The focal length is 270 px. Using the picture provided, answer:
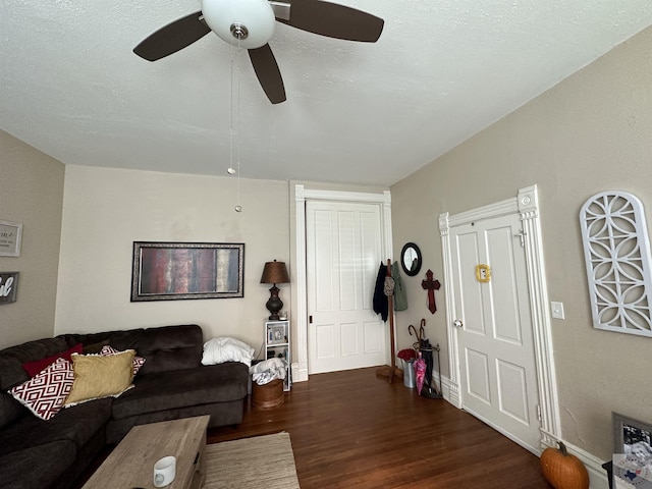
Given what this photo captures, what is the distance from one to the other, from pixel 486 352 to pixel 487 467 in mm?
904

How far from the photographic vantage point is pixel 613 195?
1.63 m

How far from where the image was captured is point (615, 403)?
1.64 meters

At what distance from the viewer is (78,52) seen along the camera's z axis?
1.61m

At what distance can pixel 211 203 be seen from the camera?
3.63 m

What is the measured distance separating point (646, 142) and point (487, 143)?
1119 mm

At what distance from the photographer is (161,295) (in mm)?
3320

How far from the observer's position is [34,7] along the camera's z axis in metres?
1.33

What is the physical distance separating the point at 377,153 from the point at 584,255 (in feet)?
6.69

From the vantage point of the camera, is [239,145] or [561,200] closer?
[561,200]

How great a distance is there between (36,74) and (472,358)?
13.8ft

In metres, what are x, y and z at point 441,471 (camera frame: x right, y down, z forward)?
(0.84, 1.65, 1.95)

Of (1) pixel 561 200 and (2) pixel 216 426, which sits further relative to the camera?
(2) pixel 216 426

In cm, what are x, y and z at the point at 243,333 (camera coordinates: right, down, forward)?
(-109, 118, 356)

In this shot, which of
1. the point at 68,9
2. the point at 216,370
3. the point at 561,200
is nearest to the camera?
the point at 68,9

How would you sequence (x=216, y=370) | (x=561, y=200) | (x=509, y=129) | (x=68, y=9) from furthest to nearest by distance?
1. (x=216, y=370)
2. (x=509, y=129)
3. (x=561, y=200)
4. (x=68, y=9)

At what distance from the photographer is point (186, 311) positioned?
3393 millimetres

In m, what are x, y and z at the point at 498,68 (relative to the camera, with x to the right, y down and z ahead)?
(1.15, -1.17, 1.79)

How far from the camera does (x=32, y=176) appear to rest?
8.98 ft

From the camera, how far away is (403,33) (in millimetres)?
1501

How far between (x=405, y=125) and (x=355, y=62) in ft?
3.13

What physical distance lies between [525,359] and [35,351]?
417 cm
